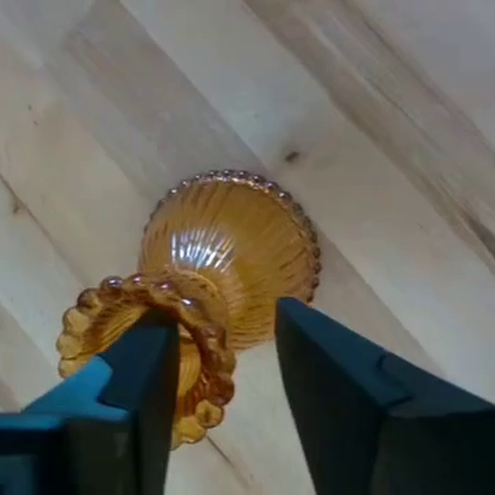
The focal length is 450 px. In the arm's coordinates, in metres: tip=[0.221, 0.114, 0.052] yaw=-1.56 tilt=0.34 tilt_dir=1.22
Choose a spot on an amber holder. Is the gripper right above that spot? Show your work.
Amber holder: pixel (231, 253)
Spot straight below the gripper: (236, 320)
Error right in the image ≈ -0.008 m
Error up in the image ≈ 0.011 m
Image right, in the arm's axes = (cos(yaw), sin(yaw)) = (cos(-1.56), sin(-1.56)) = (0.011, -1.000)
Image up, in the arm's axes = (-sin(yaw), cos(yaw)) = (1.000, 0.011)
Move = error right · image right + error up · image up = -0.008 · (0.011, -1.000) + 0.011 · (1.000, 0.011) = (0.011, 0.008) m
Target = tip + move = (0.221, 0.114) + (0.011, 0.008) = (0.232, 0.122) m
Distance to move = √(0.011² + 0.008²) = 0.014 m
Lined up (within 0.02 m)? 0.014 < 0.02, so yes
